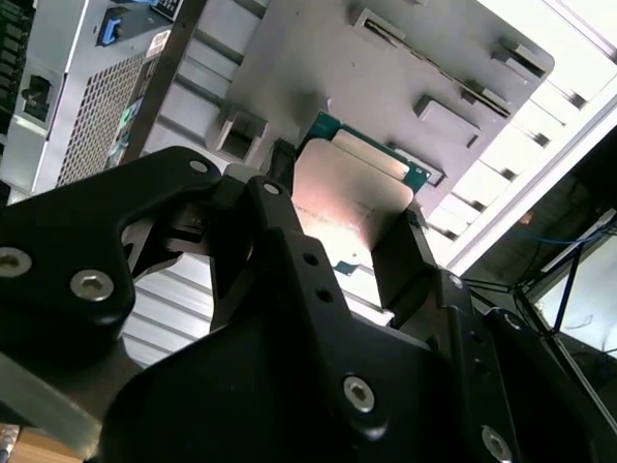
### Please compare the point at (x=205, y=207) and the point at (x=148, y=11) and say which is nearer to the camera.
Going with the point at (x=205, y=207).

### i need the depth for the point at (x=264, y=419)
The point at (x=264, y=419) sits about 6.2 centimeters away.

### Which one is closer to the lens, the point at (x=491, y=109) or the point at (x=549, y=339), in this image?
It's the point at (x=491, y=109).

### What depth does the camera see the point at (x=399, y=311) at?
Roughly 13.1 centimeters.

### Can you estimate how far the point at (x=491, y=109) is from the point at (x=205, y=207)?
approx 28.7 centimeters

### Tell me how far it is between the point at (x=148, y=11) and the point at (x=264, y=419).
28.9 centimeters or so.

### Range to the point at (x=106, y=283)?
About 6.6 centimeters from the camera.

